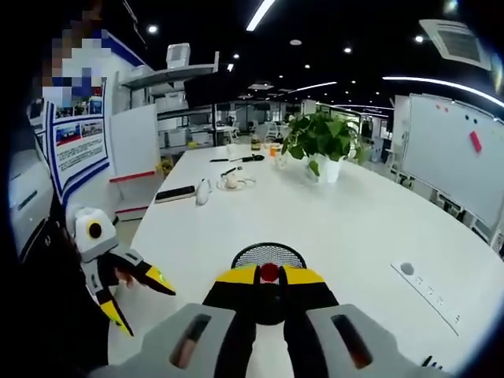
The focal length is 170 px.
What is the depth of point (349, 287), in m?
0.24
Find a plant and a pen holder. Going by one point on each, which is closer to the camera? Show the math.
Plant: at (319, 138), depth ≈ 56.6 cm
Pen holder: at (268, 253), depth ≈ 21.9 cm
Compare the depths: 21.9 < 56.6
Closer: pen holder
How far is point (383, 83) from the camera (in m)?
2.95
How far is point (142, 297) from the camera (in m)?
0.19
